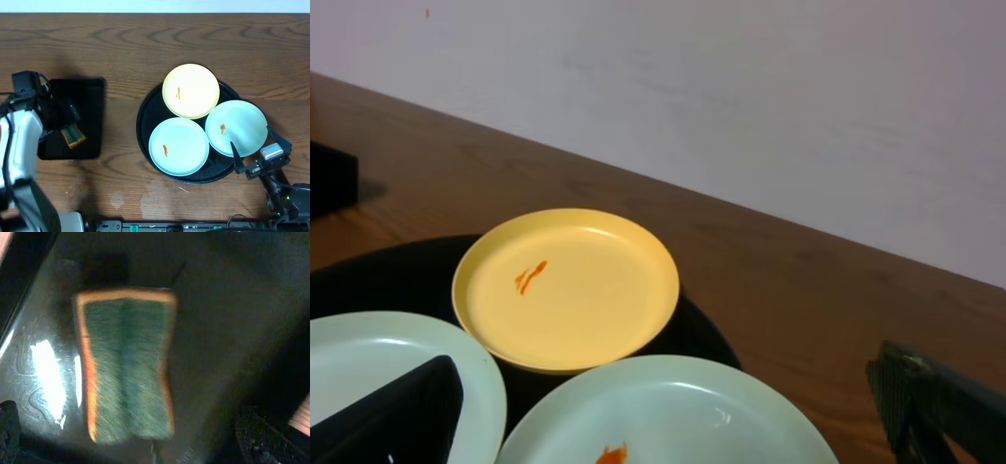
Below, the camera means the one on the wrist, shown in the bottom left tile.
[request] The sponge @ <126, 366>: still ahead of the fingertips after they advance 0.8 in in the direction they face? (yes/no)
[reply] Yes
